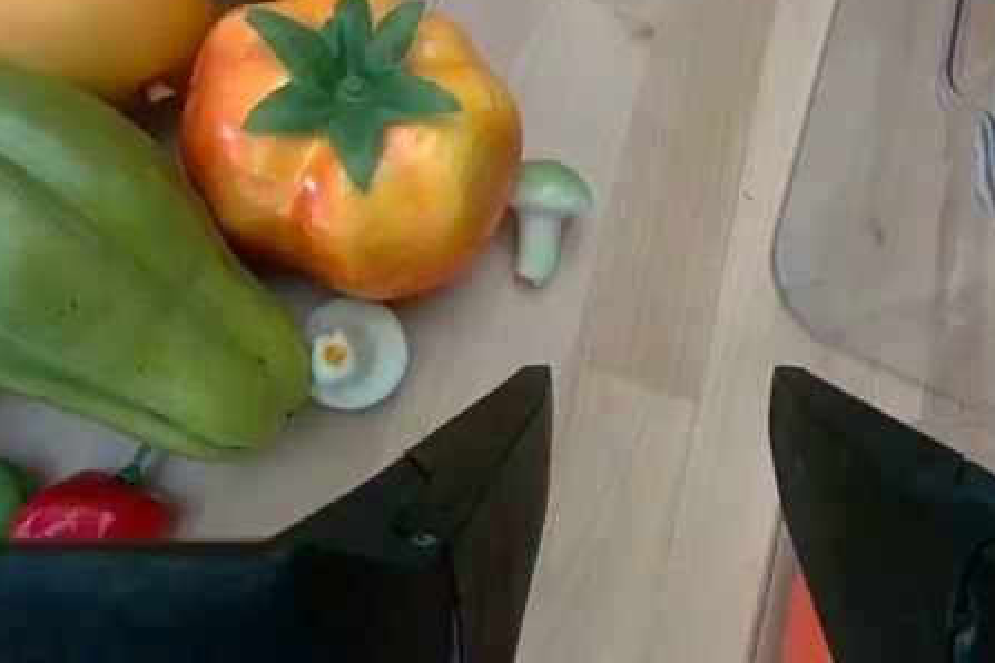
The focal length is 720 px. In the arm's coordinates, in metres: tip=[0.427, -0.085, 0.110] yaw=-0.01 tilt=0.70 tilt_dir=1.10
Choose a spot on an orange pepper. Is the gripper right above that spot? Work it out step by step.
Orange pepper: at (350, 143)
Spot straight below the gripper: (498, 433)
Offset right in the image ≈ -0.050 m
Offset up in the image ≈ 0.059 m
Image right, in the arm's axes = (cos(yaw), sin(yaw)) = (cos(-0.01), sin(-0.01)) = (1.000, -0.010)
Image up, in the arm's axes = (-sin(yaw), cos(yaw)) = (0.010, 1.000)
Move = offset right × image right + offset up × image up = -0.050 × (1.000, -0.010) + 0.059 × (0.010, 1.000) = (-0.049, 0.059) m
New position = tip + move = (0.427, -0.085) + (-0.049, 0.059) = (0.378, -0.026) m
Length of the move = √((-0.049)² + 0.059²) = 0.077 m
Lined up (within 0.02 m)? 0.077 ≥ 0.02, so no
